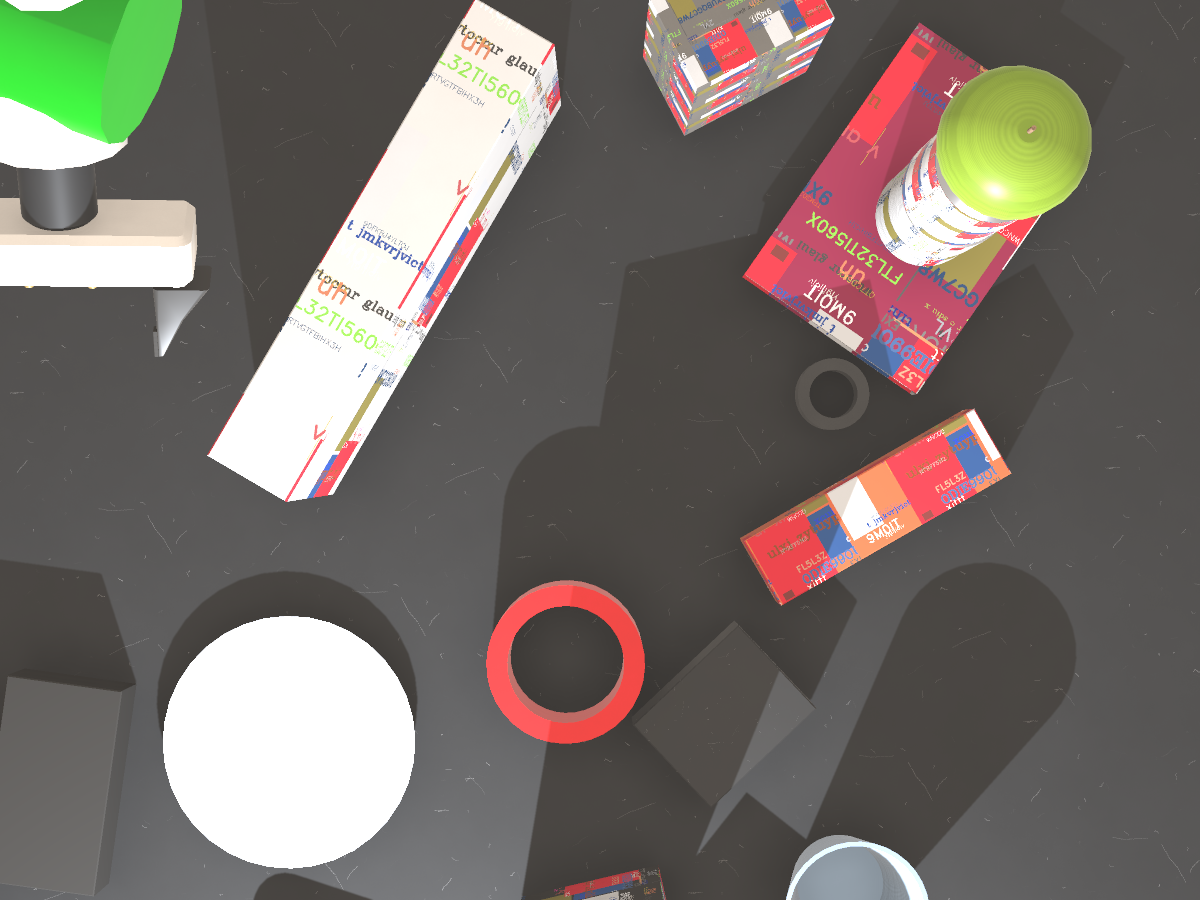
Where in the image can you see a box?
(875, 505)

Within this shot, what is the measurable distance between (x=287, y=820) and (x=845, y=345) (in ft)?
1.615

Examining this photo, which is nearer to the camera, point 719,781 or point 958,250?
point 958,250

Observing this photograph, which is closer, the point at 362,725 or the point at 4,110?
the point at 4,110

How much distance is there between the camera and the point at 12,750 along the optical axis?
1.243 meters

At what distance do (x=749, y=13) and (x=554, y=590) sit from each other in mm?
385

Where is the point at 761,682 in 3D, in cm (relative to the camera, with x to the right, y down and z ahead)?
(10.6, 15.2, 124.6)

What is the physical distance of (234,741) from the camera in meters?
1.279

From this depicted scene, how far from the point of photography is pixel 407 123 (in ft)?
3.581

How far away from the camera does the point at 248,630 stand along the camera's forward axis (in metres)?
1.269

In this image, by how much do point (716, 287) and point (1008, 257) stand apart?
0.194 m

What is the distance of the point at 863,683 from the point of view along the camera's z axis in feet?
4.211

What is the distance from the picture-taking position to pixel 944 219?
1067mm

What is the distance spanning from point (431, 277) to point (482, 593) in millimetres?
244

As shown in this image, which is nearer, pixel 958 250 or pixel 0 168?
pixel 958 250

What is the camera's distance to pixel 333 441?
1140 millimetres

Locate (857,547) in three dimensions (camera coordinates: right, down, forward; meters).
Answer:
(0.168, 0.064, 1.243)

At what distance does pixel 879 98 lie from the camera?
126.3 cm
